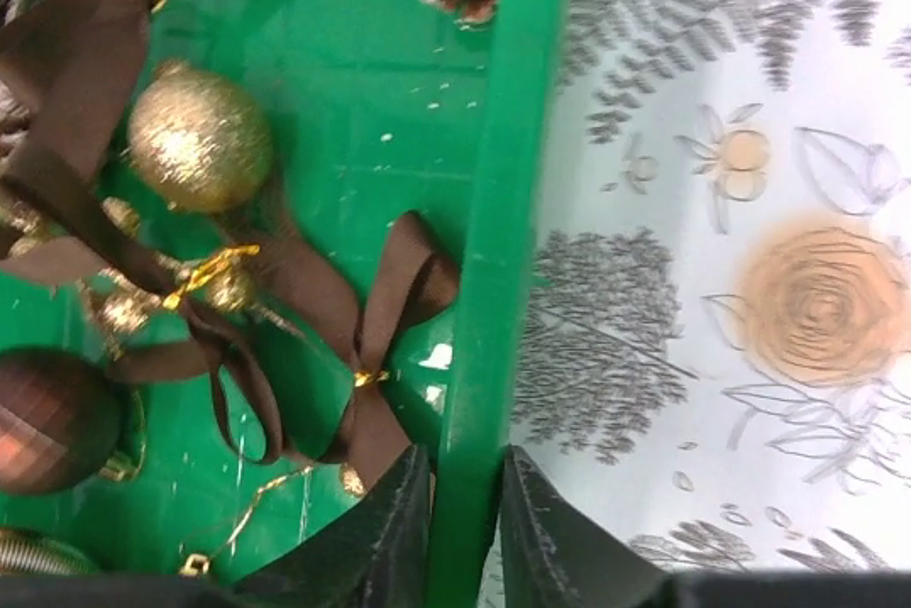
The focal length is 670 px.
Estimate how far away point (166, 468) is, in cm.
21.7
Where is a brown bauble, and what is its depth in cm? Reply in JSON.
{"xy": [34, 414], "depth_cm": 19.3}
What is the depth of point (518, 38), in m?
0.130
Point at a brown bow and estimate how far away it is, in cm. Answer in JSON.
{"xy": [68, 56], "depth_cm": 18.9}
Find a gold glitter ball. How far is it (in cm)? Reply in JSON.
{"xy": [200, 149], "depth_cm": 18.0}
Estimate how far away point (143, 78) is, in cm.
20.4
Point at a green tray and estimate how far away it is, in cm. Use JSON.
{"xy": [403, 109], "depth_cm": 18.6}
